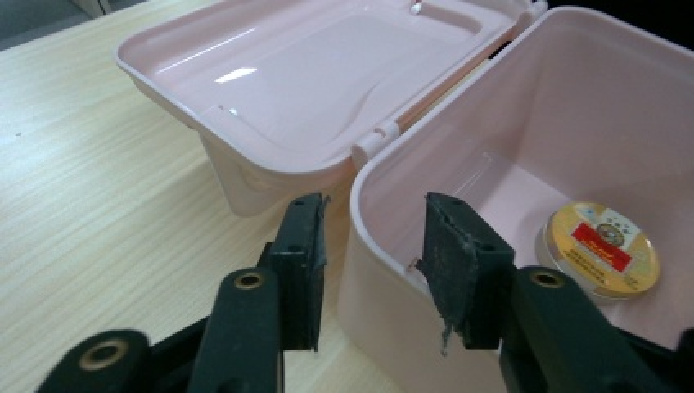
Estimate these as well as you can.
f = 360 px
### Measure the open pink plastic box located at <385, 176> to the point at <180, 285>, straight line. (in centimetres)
Approximately 16 cm.

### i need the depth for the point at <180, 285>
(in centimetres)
22 cm.

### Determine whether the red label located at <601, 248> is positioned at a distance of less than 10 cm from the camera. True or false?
False

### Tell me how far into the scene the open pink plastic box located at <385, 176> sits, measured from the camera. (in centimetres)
Somewhere near 15 cm.

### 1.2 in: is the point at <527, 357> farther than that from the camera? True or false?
True

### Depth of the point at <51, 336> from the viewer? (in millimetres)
About 198 mm.

